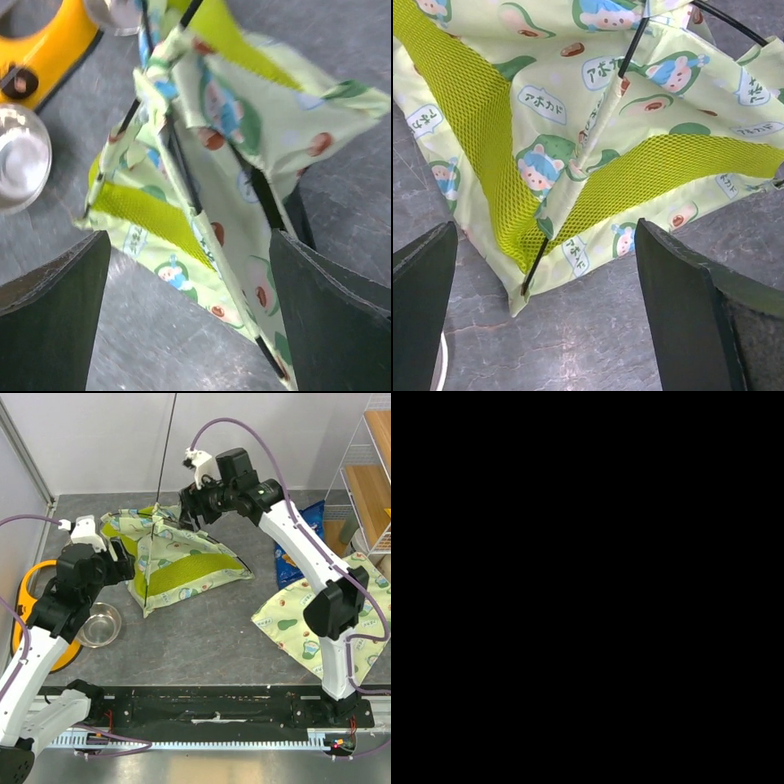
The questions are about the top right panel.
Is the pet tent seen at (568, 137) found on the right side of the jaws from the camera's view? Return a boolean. true
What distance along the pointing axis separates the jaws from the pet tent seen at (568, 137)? Roughly 124 mm ahead of the tips.
